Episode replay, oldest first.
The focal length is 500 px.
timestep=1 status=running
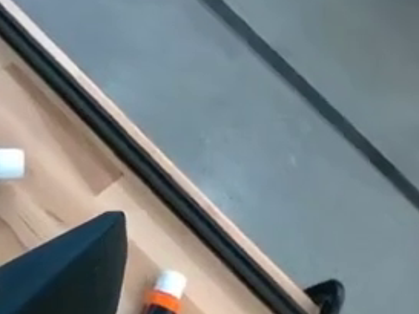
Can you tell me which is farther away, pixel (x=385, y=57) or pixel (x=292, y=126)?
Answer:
pixel (x=385, y=57)
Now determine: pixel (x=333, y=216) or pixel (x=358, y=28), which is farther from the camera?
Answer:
pixel (x=358, y=28)
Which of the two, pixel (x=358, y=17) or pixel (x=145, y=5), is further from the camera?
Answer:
pixel (x=358, y=17)
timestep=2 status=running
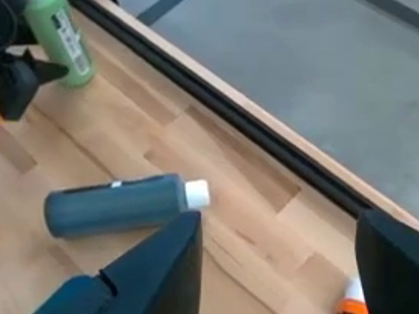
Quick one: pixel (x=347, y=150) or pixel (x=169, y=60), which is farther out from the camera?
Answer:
pixel (x=347, y=150)
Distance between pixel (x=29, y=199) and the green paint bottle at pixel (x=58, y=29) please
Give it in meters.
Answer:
0.19
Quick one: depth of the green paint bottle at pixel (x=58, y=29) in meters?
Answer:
0.58
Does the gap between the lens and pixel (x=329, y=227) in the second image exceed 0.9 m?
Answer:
Nope
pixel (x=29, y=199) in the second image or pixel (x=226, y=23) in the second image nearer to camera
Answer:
pixel (x=29, y=199) in the second image
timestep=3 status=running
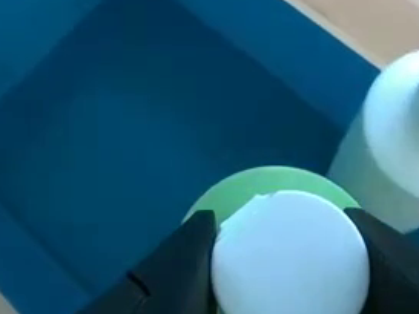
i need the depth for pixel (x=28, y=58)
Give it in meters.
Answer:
0.31
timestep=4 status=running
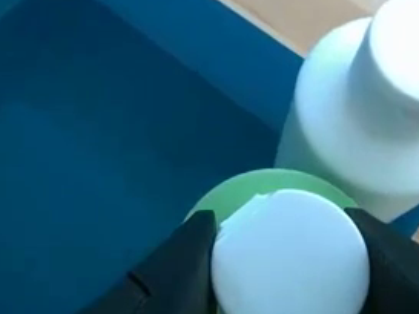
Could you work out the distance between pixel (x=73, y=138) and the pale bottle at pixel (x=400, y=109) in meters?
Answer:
0.20
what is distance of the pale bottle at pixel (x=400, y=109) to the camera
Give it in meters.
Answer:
0.10
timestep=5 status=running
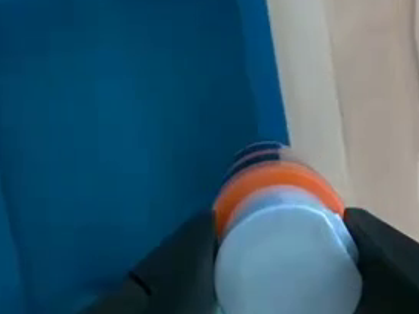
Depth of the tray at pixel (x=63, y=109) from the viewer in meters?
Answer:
0.31
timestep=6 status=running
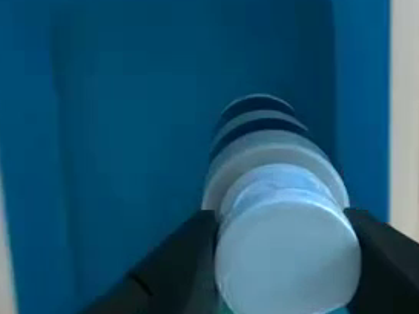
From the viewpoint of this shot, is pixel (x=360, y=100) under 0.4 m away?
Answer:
Yep
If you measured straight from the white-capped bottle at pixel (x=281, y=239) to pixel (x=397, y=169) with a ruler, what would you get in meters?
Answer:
0.24
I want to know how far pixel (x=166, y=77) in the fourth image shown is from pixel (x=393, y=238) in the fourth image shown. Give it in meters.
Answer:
0.20
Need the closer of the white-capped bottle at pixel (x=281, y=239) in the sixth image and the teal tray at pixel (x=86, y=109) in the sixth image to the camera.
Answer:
white-capped bottle
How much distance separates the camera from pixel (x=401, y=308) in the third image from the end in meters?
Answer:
0.08
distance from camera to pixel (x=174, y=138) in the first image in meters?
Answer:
1.59
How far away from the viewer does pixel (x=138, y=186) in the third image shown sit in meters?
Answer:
0.29
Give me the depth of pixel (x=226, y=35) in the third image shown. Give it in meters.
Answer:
0.31
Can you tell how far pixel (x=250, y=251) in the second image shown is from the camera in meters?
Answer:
0.51
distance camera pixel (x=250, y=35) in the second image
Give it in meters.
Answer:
1.81
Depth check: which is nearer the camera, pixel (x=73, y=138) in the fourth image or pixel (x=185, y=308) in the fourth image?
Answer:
pixel (x=185, y=308) in the fourth image
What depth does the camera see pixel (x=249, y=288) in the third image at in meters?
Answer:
0.08
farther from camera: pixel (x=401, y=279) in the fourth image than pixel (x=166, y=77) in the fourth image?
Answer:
Nope
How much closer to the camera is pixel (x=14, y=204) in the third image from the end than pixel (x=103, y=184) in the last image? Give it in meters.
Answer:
0.04
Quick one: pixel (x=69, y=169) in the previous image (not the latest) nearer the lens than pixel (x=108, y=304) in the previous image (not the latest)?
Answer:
Nope
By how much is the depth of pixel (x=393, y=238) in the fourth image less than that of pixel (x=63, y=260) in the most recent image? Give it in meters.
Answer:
0.21
